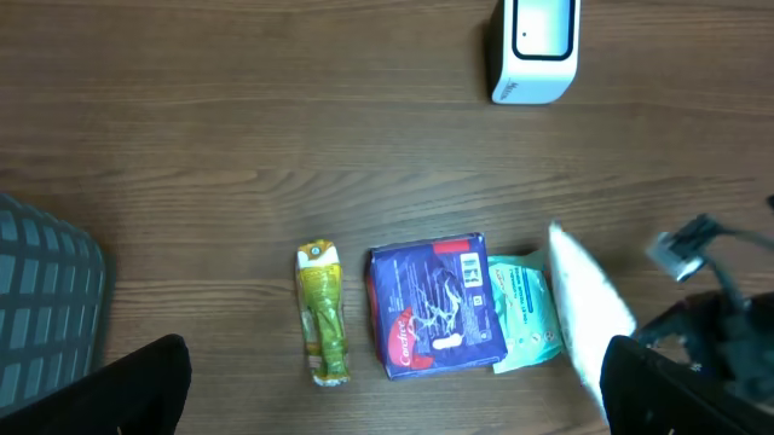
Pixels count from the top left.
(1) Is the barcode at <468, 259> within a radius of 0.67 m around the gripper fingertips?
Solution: yes
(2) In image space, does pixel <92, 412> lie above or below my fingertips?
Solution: In the image, pixel <92, 412> is below the fingertips.
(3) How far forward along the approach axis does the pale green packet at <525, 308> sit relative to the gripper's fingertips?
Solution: I'd say 26.4 cm.
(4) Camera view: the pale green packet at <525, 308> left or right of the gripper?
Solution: Right for the pale green packet at <525, 308>.
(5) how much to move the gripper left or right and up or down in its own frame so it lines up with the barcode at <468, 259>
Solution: Move the gripper 8.0 cm right and 13.8 cm down.
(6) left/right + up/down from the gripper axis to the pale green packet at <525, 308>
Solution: Go 14.6 cm right and 19.9 cm down.
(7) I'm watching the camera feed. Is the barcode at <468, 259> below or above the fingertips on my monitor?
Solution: The barcode at <468, 259> appears above the fingertips in the photo.
